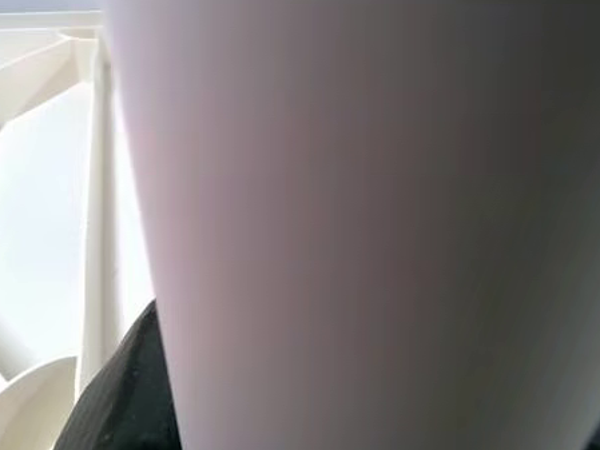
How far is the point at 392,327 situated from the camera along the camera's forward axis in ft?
0.174

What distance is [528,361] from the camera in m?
0.055

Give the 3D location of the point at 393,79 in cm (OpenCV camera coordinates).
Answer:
(0.7, -1.2, 4.4)

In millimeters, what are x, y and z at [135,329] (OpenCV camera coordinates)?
(-23, 15, 75)

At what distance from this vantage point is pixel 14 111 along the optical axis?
29.4 cm

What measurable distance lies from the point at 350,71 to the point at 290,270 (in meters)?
0.019

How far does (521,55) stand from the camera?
0.043 meters

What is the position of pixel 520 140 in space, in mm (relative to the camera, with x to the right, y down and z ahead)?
(18, -7, 45)

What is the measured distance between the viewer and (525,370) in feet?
0.182

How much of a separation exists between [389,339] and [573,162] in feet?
0.076

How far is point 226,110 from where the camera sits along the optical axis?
0.048 meters

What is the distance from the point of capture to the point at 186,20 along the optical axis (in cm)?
4.7

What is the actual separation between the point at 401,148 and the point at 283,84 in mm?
11

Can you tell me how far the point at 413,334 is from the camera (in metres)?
0.053

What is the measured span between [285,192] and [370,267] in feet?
0.035

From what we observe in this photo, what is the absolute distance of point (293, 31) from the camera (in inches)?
1.73
